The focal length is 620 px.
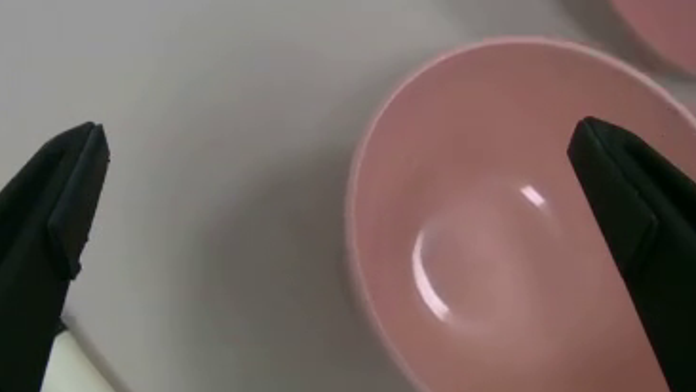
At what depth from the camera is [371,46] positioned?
322 mm

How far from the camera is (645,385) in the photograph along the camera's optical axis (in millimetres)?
239

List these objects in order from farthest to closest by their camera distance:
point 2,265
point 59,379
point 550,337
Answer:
point 550,337 → point 59,379 → point 2,265

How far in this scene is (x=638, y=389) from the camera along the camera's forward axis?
0.785 feet

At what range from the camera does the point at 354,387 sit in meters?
0.267

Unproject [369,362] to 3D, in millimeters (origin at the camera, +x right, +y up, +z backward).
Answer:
(8, -71, -271)

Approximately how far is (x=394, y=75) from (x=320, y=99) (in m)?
0.042

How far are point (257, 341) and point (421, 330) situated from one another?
7.0 centimetres

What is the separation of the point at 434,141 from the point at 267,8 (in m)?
0.118

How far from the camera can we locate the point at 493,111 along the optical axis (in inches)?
10.66

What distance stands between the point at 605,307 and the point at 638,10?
17.6 cm

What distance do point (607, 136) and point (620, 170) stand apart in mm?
10

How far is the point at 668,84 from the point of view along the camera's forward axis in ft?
1.145

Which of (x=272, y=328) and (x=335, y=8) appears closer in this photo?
(x=272, y=328)

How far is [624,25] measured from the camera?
356 millimetres

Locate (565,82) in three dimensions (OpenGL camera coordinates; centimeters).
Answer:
(8.8, 4.6, -26.1)

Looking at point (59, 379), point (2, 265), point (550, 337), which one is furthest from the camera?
point (550, 337)

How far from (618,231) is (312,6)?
24.2cm

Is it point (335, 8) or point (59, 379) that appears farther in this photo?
point (335, 8)

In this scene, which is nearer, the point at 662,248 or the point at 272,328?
the point at 662,248

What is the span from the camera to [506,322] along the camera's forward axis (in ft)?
0.940

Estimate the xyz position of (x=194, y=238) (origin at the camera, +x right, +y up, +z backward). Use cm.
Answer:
(-6.9, -1.9, -27.3)

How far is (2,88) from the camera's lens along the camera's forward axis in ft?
0.911
